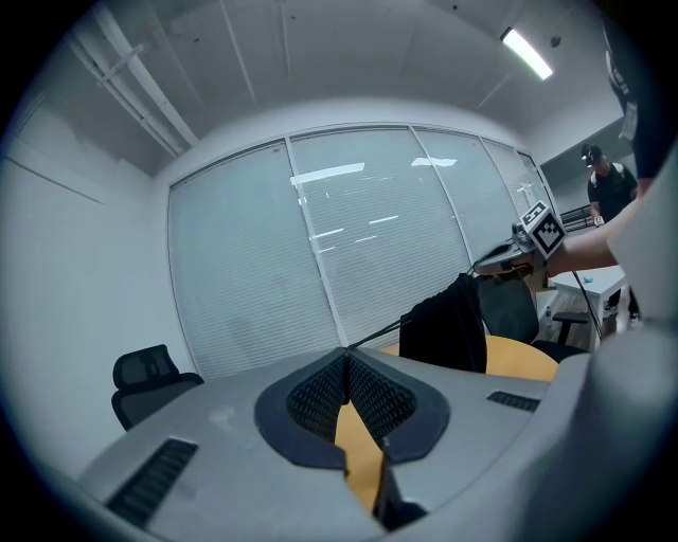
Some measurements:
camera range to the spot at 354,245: 95.9cm
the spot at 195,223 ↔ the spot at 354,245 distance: 112.0cm
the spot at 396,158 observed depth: 104.7cm
